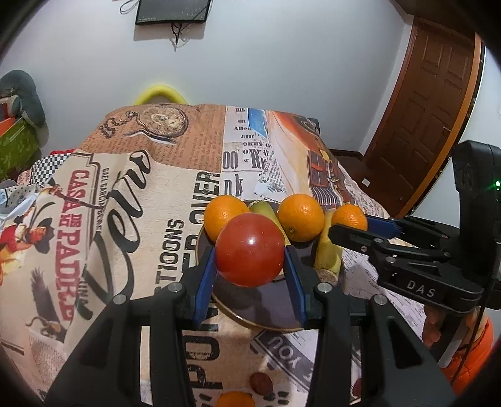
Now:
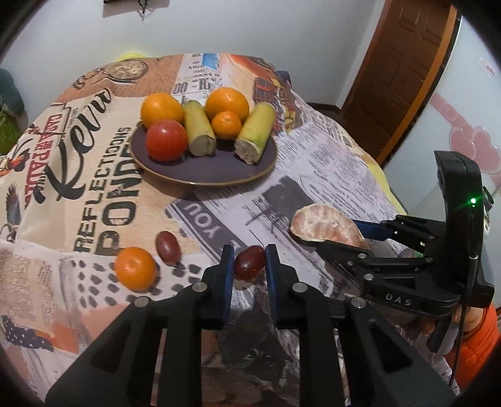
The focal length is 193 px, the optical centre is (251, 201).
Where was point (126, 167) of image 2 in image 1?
hidden
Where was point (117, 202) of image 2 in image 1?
[194, 335]
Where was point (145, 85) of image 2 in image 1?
[189, 149]
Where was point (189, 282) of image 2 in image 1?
[279, 403]
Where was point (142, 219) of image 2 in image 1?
[228, 357]
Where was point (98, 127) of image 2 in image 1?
[140, 212]
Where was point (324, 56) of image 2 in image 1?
[351, 102]
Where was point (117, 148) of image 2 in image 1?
[175, 257]
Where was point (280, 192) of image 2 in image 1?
hidden
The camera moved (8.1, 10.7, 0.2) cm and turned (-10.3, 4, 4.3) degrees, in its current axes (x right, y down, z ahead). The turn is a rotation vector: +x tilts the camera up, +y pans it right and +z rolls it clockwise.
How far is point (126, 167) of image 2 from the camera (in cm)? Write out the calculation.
In image 1: hidden, so can't triangulate
Depth ≈ 19.3 cm
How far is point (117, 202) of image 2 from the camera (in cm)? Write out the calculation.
In image 1: (194, 335)
Lens distortion: too large to triangulate
Depth ≈ 16.6 cm
